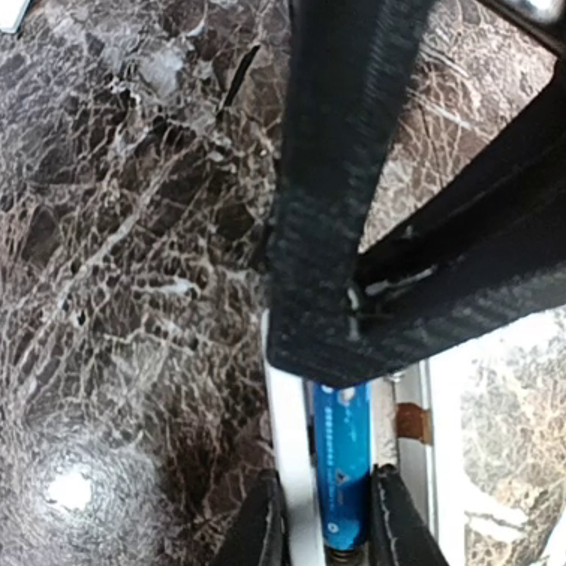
### How long is a straight line from the fingertips to the blue battery at 340,409? (in cm)
2

